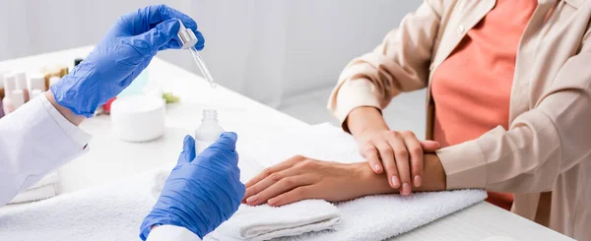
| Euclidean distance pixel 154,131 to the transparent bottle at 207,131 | 1 foot |
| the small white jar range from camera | 5 feet |
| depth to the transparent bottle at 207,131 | 4 feet |
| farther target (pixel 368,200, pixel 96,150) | pixel 96,150 |
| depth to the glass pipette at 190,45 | 4 feet |
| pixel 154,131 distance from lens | 5 feet |
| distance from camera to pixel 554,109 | 5 feet |
